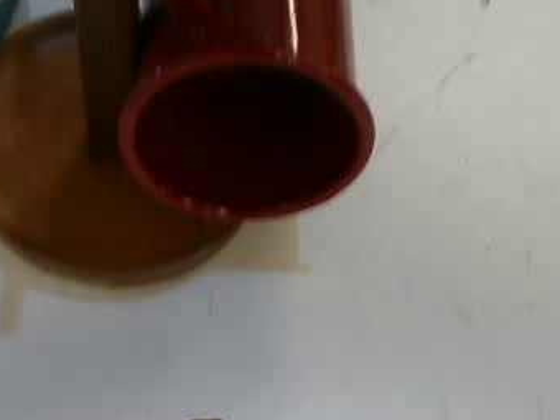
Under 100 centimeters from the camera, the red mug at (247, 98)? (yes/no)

Yes.

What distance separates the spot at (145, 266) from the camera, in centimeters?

Around 44 centimeters.

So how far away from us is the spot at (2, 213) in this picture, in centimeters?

Maybe 44 centimeters.

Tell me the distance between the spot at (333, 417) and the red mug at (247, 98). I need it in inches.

Around 6 inches, point to point.

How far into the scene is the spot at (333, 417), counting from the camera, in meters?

About 0.42 meters from the camera.

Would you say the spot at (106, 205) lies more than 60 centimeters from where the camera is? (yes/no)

No.

